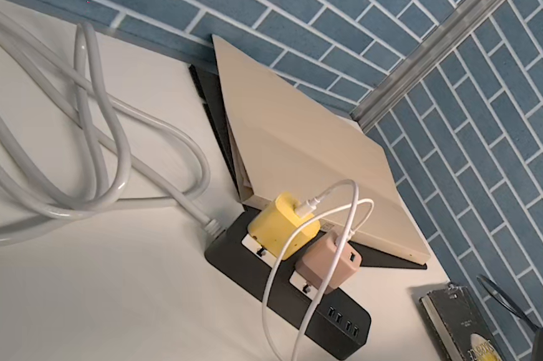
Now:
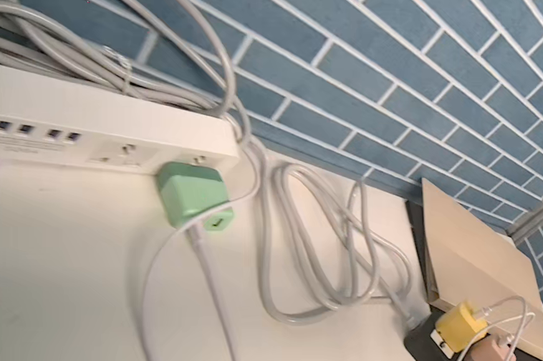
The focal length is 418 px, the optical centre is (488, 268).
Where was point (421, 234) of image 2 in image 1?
[219, 113]
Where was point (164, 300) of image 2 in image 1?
out of view
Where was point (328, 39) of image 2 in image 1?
out of view
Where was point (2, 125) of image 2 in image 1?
out of view
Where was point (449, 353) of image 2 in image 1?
[272, 260]
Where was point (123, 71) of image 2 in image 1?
out of view
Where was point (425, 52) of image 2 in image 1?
out of view
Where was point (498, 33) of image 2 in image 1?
out of view
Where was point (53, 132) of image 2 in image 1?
out of view
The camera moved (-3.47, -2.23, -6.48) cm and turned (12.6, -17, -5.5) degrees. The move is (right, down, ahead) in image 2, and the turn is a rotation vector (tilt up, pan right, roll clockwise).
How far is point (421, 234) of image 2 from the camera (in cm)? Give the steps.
In image 1: (219, 113)
Lens distortion: small, but non-square pixels can throw off triangulation
Depth by eye ≈ 62.0 cm
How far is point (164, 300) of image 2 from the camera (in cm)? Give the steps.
In image 1: out of view, so can't triangulate
Depth by eye ≈ 30.4 cm
